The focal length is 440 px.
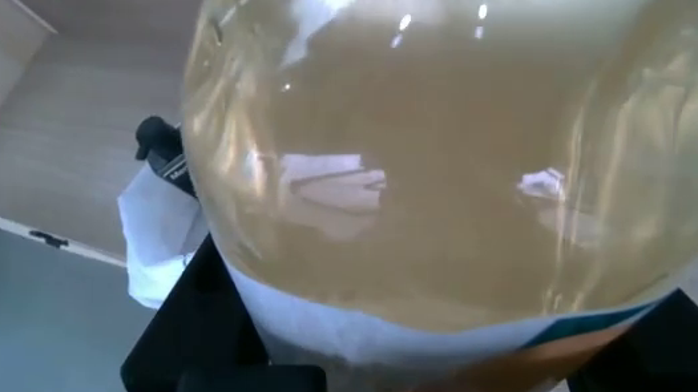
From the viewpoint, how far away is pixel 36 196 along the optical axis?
64.3 cm

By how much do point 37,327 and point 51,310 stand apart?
0.064 m

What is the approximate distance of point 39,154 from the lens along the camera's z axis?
68.0 cm

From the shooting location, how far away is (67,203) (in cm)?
61.7

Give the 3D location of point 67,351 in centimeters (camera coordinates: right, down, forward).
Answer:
(-89.4, 49.3, 139.5)

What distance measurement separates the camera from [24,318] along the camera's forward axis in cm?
150.6

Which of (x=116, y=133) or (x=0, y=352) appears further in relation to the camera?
(x=0, y=352)

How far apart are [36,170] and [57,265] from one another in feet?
3.630

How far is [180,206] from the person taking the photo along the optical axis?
0.493 metres

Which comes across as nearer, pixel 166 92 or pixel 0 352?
pixel 166 92

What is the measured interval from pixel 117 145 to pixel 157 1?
0.299m

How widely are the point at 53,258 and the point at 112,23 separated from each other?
3.845 feet

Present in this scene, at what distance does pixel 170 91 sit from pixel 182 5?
0.621 ft

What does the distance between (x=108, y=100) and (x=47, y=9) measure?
0.241 metres

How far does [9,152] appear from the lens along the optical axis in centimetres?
70.3

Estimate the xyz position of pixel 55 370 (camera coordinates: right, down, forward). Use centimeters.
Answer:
(-91.9, 54.5, 137.8)

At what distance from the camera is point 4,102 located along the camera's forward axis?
75.2 centimetres

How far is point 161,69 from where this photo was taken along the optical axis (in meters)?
0.679

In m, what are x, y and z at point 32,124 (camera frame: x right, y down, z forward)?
(-0.525, -0.119, 0.717)

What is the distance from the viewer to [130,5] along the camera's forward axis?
77.6 centimetres

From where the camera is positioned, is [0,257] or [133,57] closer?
[133,57]
